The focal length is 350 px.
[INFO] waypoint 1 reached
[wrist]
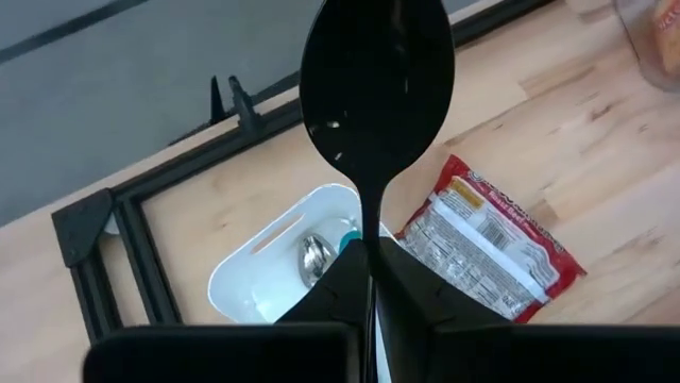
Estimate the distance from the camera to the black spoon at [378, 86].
~93 mm
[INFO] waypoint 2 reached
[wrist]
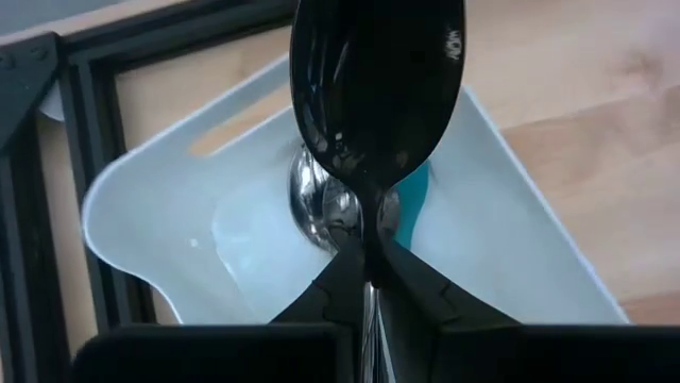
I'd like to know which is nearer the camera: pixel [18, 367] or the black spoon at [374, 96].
the black spoon at [374, 96]
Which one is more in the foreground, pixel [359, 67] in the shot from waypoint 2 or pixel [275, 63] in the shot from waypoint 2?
pixel [359, 67] in the shot from waypoint 2
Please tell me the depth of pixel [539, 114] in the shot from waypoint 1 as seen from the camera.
~376 mm
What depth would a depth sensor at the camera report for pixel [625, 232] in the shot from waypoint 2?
~183 mm
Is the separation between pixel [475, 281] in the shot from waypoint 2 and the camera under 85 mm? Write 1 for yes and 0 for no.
0
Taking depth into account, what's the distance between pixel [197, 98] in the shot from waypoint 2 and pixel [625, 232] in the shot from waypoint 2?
~255 mm
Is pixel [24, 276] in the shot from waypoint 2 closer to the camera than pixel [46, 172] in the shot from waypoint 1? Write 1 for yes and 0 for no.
1
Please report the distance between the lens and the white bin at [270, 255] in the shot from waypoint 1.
~314 mm
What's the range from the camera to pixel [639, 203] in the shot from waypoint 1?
~343 mm
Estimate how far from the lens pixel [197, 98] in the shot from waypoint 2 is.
~208 mm
